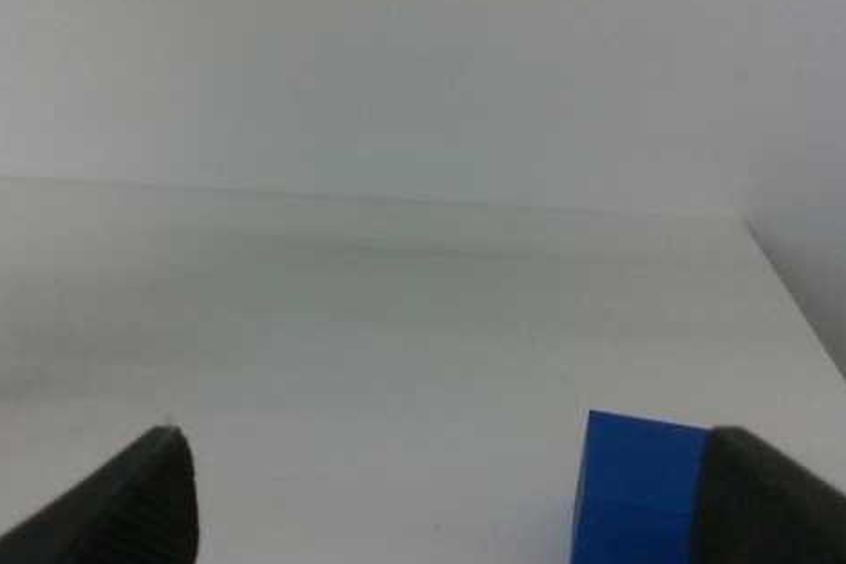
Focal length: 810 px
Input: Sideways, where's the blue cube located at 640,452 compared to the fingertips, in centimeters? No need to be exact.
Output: 8 right
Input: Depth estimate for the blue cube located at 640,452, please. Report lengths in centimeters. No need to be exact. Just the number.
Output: 30
